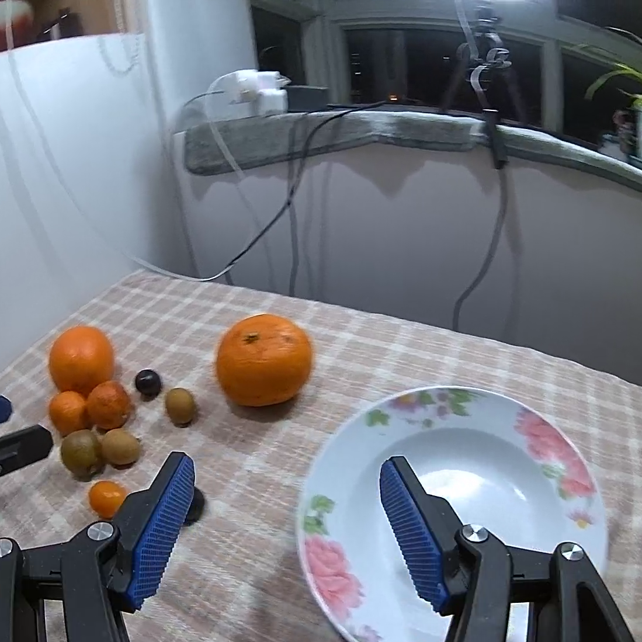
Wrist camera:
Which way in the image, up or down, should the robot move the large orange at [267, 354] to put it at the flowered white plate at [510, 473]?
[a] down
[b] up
[a] down
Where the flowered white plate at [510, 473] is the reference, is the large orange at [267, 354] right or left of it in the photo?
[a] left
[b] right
[a] left
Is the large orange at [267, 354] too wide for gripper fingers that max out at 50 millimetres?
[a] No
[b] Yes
[b] Yes
